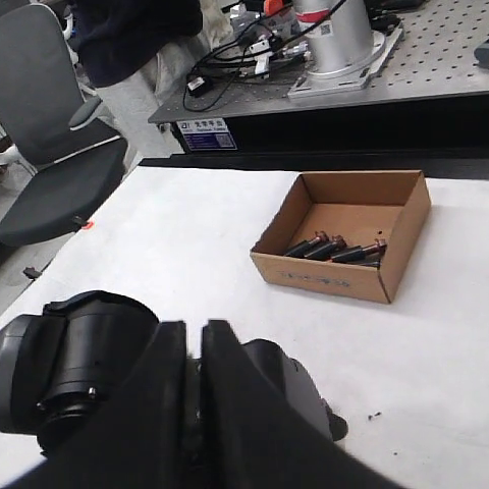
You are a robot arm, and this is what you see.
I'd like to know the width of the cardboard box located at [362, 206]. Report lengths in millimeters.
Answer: Around 156 mm.
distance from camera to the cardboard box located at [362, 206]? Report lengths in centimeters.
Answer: Around 61.2 cm.
